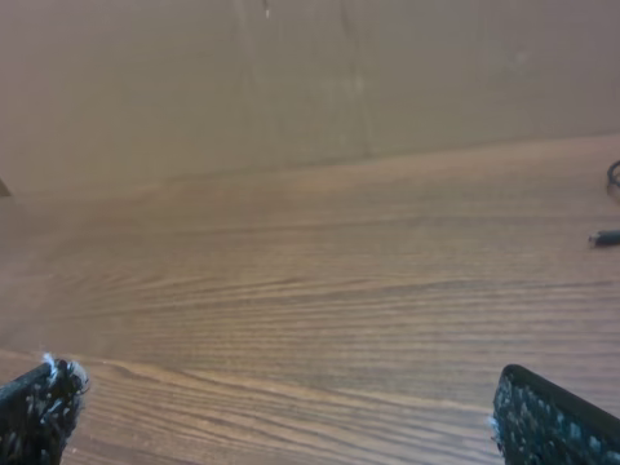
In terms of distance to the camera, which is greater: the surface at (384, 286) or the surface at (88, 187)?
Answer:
the surface at (88, 187)
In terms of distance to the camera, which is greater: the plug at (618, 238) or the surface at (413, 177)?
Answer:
the surface at (413, 177)
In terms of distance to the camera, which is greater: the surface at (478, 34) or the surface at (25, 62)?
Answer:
the surface at (25, 62)
